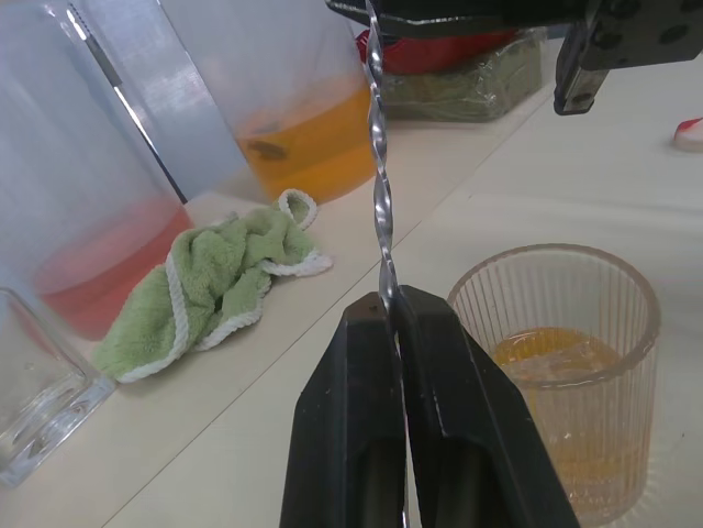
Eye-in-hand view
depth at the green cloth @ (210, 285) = 34 cm.
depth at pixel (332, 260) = 38 cm.
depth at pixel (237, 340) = 34 cm.
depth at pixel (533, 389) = 13 cm.
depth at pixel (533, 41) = 50 cm.
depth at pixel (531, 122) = 46 cm.
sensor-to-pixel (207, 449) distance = 27 cm.
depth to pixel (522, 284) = 18 cm.
